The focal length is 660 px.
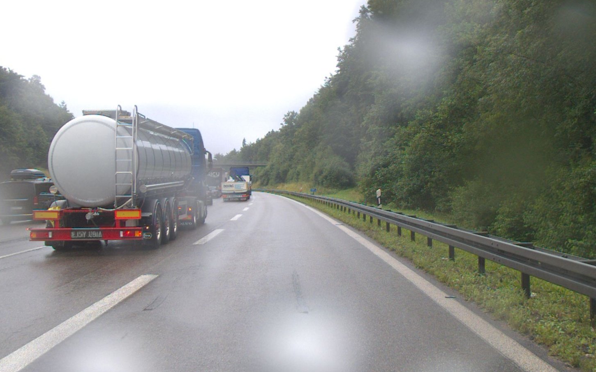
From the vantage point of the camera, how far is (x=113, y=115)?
15.3 meters

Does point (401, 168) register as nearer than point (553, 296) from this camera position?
No

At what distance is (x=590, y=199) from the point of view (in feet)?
57.2

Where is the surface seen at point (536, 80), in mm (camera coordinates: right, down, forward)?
(6389, -2690, 17791)

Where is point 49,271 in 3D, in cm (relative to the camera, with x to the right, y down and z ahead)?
(-442, 145, 1179)

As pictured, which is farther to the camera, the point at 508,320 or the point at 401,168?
the point at 401,168

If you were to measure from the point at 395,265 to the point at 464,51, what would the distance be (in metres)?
24.0

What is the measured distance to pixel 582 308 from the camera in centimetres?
729

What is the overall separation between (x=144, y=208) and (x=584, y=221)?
37.5 ft

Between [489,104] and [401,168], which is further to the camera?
[401,168]

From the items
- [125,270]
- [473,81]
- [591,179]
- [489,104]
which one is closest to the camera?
[125,270]

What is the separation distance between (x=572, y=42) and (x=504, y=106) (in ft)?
11.4

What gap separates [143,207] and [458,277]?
728 centimetres

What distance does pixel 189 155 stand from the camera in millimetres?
24079

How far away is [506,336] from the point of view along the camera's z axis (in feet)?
21.9

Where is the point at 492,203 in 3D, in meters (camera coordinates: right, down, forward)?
(7.89, 0.67, 26.99)

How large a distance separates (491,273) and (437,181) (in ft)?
93.0

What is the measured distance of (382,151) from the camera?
162 ft

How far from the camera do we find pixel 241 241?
18072 millimetres

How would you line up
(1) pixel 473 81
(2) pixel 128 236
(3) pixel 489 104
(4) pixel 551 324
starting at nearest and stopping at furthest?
(4) pixel 551 324, (2) pixel 128 236, (3) pixel 489 104, (1) pixel 473 81

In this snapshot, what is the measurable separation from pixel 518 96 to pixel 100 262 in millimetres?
14202

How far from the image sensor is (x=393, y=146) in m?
46.7

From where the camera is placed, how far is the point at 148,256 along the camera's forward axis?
567 inches
